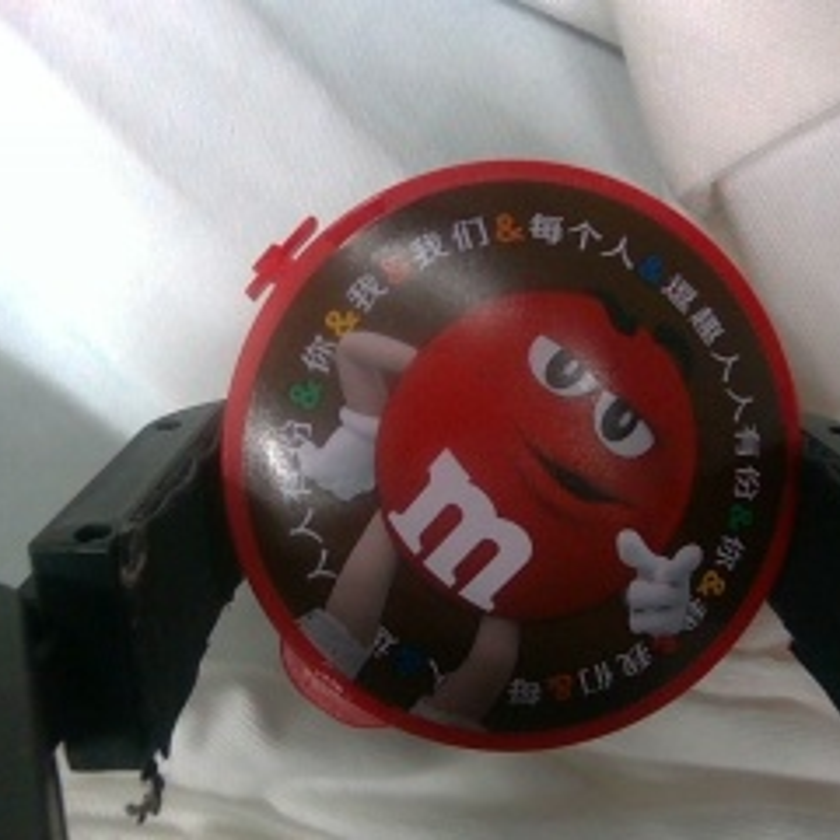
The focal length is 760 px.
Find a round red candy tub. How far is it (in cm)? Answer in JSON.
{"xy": [509, 453], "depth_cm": 8.3}
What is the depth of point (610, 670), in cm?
8.4
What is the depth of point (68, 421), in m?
0.146
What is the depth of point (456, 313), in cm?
8.3
